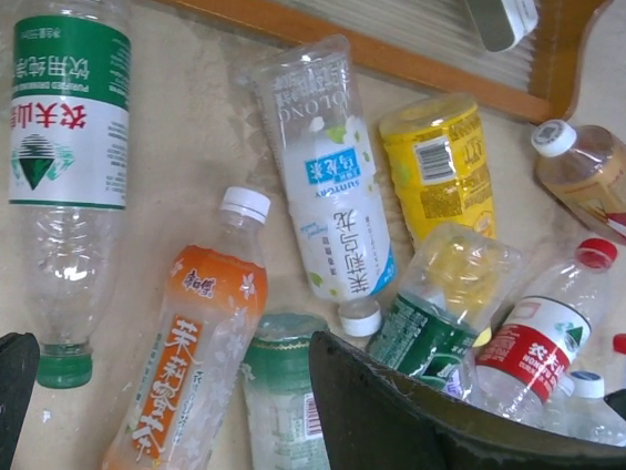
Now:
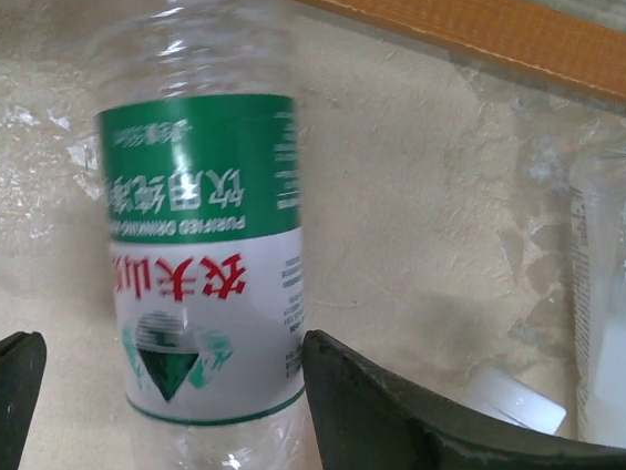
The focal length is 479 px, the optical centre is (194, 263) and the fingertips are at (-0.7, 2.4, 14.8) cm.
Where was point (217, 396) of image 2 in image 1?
[62, 187]
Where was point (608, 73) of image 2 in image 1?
[255, 18]
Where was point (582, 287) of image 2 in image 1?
[277, 146]
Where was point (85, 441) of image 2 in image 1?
out of view
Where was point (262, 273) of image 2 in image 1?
[95, 120]
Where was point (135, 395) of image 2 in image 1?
[13, 193]
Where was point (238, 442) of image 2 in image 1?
[74, 219]
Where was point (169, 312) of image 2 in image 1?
[40, 134]
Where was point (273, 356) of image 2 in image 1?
[97, 166]
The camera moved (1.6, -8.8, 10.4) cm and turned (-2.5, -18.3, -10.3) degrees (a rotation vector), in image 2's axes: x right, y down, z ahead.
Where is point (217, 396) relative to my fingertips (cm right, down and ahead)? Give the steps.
In image 1: (62, 187)
Lens distortion: small
With the camera's turn undone = (62, 187) rotated by (2.5, 18.3, 10.3) degrees = (234, 160)
Shift in y = 160 - 396 = -236 px
Pixels from centre = 160 - 263 = -103 px
Depth = (focal length * move down - pixels from centre * move ahead) / shift = (479 * (-8.8) - (-103) * 10.4) / (-236) = (-4215.2 - (-1071.2)) / (-236) = -3144 / (-236) = 13.3 cm
Right of the camera = (x - centre x) * depth / focal length = (217 - 194) * 13.3 / 479 = 0.6 cm
Down from the camera = (y - centre y) * depth / focal length = (396 - 263) * 13.3 / 479 = 3.7 cm
From the fingertips = (right, down, depth) - fingertips = (0.6, 3.7, 13.3) - (-0.7, 2.4, 14.8) = (1.3, 1.3, -1.5) cm
Between the fingers? yes
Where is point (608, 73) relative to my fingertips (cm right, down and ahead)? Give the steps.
In image 1: (255, 18)
Lens distortion: small
With the camera's turn undone = (255, 18) rotated by (2.5, 18.3, 10.3) degrees = (480, -8)
Shift in x = 480 - 608 = -128 px
Pixels from centre = 480 - 194 = 286 px
Depth = (focal length * move right - pixels from centre * move ahead) / shift = (479 * 1.6 - 286 * 10.4) / (-128) = (766.4 - 2974.4) / (-128) = -2208 / (-128) = 17.2 cm
Right of the camera: about 15.1 cm
Down from the camera: about -6.9 cm
From the fingertips = (right, down, depth) - fingertips = (15.1, -6.9, 17.2) - (-0.7, 2.4, 14.8) = (15.8, -9.3, 2.4) cm
Between the fingers? no
